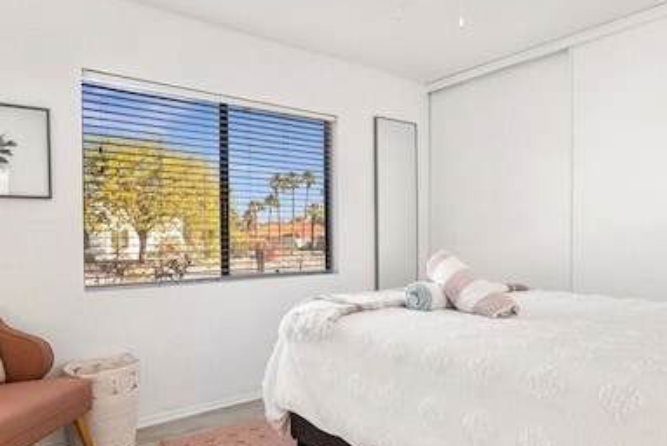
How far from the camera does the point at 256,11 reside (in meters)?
3.04

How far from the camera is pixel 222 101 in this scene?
332 cm

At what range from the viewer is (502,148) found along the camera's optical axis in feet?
13.2

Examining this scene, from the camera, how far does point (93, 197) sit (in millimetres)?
2794

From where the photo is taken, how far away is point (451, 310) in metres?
2.22

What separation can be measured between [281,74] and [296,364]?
227 cm

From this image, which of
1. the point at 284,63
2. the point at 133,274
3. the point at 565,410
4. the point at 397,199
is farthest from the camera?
the point at 397,199

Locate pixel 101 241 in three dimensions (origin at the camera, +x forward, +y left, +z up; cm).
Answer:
(282, 141, -11)

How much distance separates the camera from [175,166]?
10.3 feet

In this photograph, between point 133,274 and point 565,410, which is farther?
point 133,274

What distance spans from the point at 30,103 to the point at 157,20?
3.09 ft

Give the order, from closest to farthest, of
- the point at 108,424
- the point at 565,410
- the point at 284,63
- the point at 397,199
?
the point at 565,410
the point at 108,424
the point at 284,63
the point at 397,199

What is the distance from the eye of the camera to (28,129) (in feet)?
8.22

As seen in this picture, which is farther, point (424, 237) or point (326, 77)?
point (424, 237)

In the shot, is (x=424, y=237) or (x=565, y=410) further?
(x=424, y=237)

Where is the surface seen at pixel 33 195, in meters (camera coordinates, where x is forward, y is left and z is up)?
(2.49, 1.62, 0.14)

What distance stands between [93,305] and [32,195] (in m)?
0.70

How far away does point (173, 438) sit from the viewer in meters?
2.66

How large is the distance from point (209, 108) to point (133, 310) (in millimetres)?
1454

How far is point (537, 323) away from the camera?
74.6 inches

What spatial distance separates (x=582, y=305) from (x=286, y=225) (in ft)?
6.91

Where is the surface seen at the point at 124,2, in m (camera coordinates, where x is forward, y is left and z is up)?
(2.86, 1.26, 1.32)

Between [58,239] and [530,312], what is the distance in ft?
8.11
